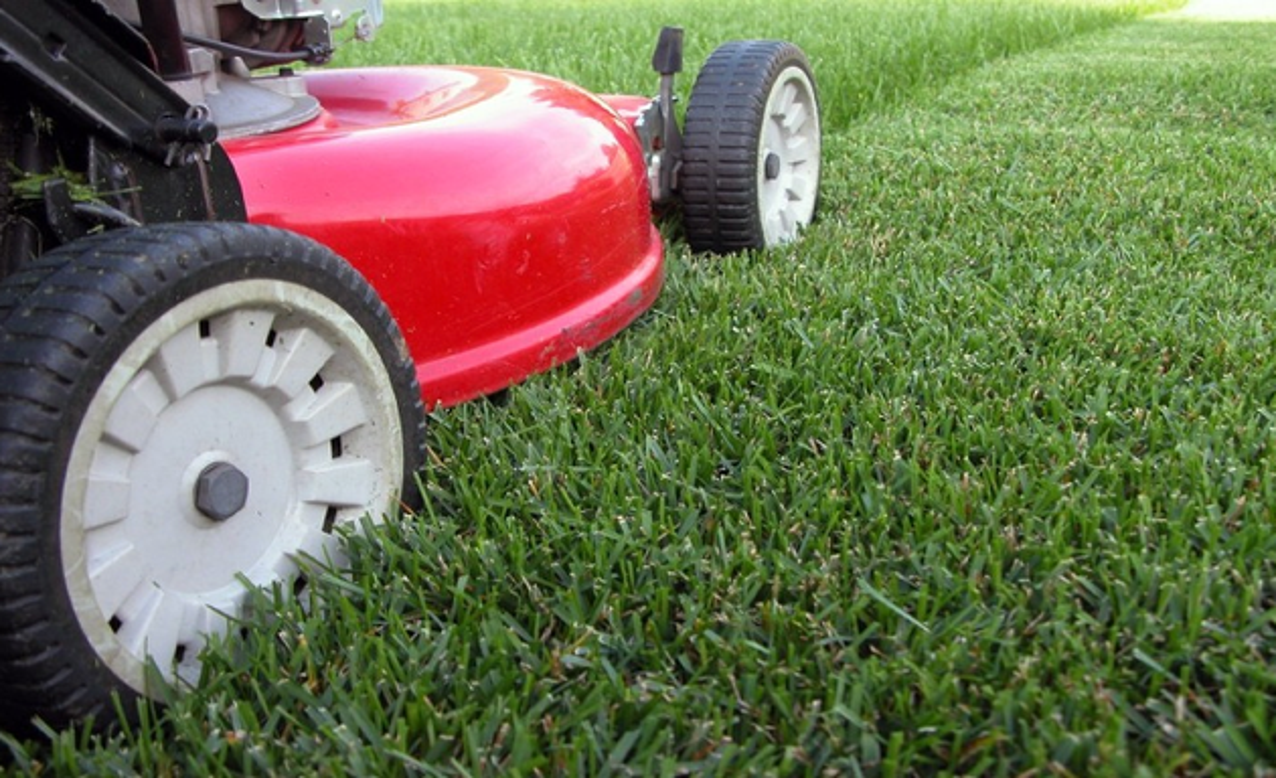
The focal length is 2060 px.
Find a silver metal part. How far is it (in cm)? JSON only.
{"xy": [659, 150], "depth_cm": 185.7}
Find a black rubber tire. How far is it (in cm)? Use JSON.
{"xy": [740, 146], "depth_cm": 178.8}
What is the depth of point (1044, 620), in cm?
118.1
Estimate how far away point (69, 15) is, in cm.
114.0
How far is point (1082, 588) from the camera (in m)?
1.198
